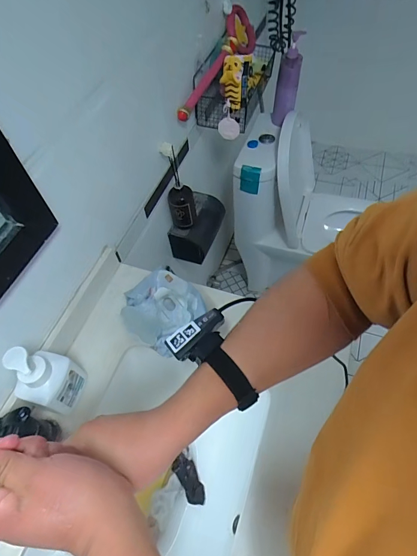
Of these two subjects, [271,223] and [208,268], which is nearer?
[271,223]

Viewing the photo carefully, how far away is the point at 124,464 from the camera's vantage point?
0.341m

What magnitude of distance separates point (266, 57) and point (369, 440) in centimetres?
131.4

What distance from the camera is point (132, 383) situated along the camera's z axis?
30.42 inches

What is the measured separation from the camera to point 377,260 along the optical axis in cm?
30.8

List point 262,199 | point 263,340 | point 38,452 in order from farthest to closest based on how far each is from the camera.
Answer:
point 262,199, point 263,340, point 38,452

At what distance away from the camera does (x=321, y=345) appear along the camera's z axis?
0.372 meters

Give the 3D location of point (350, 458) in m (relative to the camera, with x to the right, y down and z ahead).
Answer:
(0.119, 0.151, 0.292)

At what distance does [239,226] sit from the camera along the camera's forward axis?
1.479 meters

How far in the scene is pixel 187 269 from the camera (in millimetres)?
1785

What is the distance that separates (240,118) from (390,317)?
90.8 cm

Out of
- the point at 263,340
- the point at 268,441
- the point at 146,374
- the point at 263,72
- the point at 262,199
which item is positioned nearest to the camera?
the point at 263,340

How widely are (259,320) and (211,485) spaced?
48.5 centimetres

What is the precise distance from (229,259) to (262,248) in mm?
526

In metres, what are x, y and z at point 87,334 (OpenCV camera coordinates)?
(-0.258, 0.121, 0.742)

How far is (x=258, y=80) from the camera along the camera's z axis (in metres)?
1.160

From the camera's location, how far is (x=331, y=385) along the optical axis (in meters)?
0.600

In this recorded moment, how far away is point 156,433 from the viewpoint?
1.140 ft

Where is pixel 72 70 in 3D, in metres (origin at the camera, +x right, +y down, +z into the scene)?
(-0.470, -0.719, 1.203)

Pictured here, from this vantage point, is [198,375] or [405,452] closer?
[405,452]

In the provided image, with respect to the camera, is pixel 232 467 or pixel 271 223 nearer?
pixel 232 467

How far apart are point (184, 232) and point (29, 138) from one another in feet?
2.215

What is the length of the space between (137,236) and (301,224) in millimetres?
744
